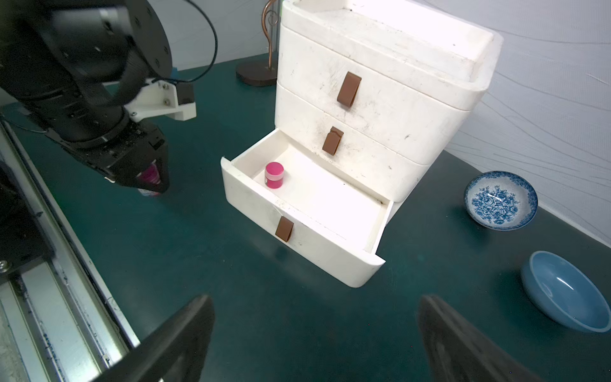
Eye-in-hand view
<question>Tell me the distance from the viewpoint to the spot at column 123, row 219.
(1) 558mm
(2) 324mm</question>
<answer>2</answer>
<question>Checking: how far is the spot at column 157, row 71 from my camera right now?
(1) 191mm
(2) 92mm</question>
<answer>1</answer>
<question>What's the 3D distance the spot at column 157, row 71 to the spot at column 123, row 219?
(1) 242mm
(2) 134mm</question>
<answer>1</answer>
<question>Camera distance of the spot at column 276, row 335?
(1) 543mm
(2) 134mm
(3) 67mm
(4) 270mm</question>
<answer>4</answer>
<question>If I drew a straight line from the spot at column 284, row 364 to the spot at column 80, row 65, how long would it be?
(1) 336mm
(2) 154mm
(3) 70mm
(4) 32mm</question>
<answer>1</answer>
<question>How do the spot at column 80, row 65 and the spot at column 274, row 260 compare, which is closer to the camera?
(1) the spot at column 80, row 65
(2) the spot at column 274, row 260</question>
<answer>1</answer>
<question>For this image, determine the depth of the spot at column 284, row 364.
(1) 179mm
(2) 356mm
(3) 253mm
(4) 127mm</question>
<answer>3</answer>
